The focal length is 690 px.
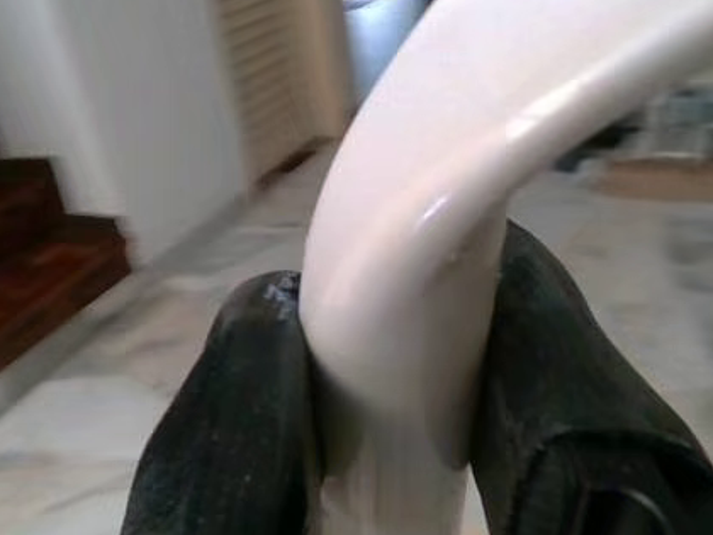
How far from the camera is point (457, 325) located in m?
0.07

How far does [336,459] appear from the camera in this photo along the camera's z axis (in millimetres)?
79

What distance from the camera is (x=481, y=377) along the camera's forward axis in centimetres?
7.6

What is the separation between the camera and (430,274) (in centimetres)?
6.1

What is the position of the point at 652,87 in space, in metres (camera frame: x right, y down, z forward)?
(0.029, -0.018, 0.071)

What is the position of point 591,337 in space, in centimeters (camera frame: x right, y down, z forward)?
(2.6, 0.8, 7.8)

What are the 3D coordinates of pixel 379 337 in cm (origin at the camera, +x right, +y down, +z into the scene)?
(0.2, 0.7, 6.6)

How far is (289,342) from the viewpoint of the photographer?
0.228 feet

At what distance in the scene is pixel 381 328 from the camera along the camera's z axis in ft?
0.21

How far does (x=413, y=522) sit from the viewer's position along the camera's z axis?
0.09 m

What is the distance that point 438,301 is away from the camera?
2.50 inches

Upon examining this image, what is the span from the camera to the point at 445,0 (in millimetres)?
67
